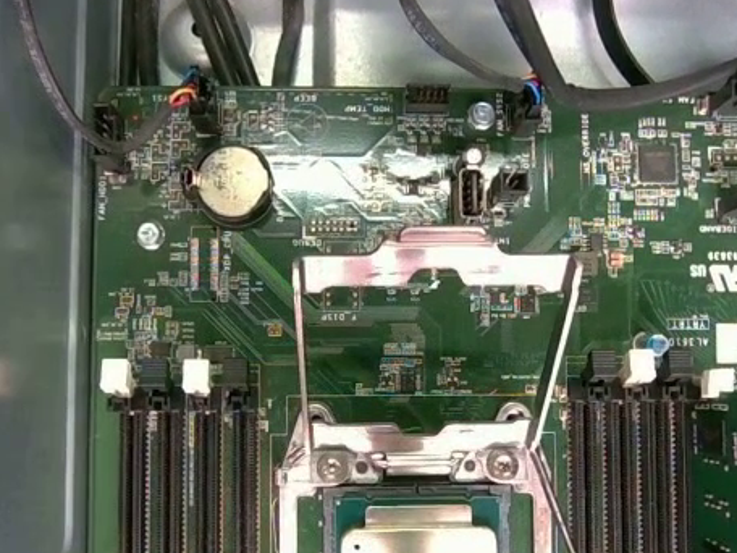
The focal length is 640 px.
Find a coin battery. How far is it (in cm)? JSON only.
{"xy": [230, 180], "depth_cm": 17.6}
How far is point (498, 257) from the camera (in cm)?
13.2
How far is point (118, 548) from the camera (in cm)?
17.2
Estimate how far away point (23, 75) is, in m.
0.15
